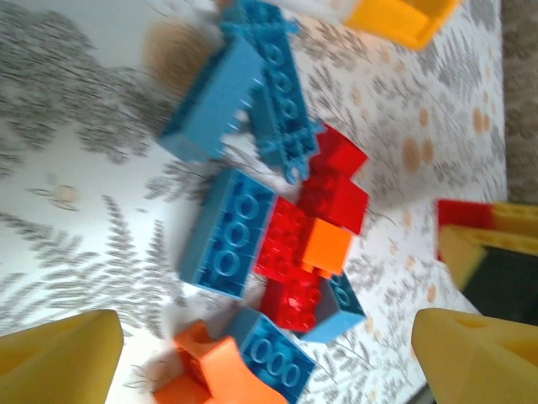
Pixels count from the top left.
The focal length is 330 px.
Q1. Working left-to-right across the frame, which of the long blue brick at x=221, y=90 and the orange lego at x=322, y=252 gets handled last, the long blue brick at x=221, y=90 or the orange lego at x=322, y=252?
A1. the orange lego

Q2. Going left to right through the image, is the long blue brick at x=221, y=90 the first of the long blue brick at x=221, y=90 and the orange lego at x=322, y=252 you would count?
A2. yes

